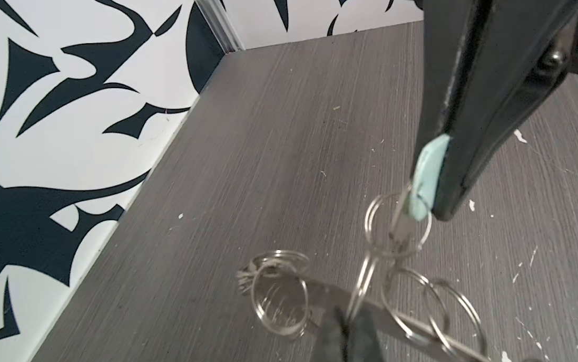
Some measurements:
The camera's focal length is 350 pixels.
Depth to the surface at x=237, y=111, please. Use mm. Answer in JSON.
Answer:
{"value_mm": 643}
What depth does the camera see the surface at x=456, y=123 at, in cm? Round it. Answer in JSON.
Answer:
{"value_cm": 10}
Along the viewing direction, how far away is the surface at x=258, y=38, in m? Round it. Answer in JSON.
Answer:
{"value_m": 0.82}
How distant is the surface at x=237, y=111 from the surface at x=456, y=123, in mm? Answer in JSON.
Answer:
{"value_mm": 569}
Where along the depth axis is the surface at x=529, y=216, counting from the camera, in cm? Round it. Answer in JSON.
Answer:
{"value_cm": 33}
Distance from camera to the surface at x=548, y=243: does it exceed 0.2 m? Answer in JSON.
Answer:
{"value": true}
